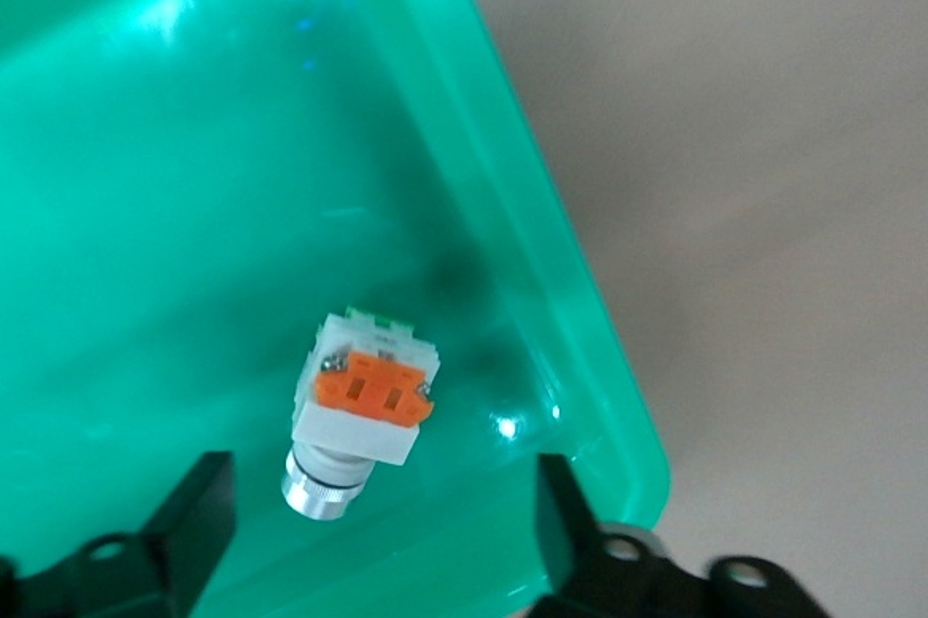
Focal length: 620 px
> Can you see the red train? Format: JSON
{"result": false}
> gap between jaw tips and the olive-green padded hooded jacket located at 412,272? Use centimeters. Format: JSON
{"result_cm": null}
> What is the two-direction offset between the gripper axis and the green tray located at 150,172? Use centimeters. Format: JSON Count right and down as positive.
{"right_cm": -6.8, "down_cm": -8.1}
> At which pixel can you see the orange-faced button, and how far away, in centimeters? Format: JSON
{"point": [366, 397], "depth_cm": 17.7}
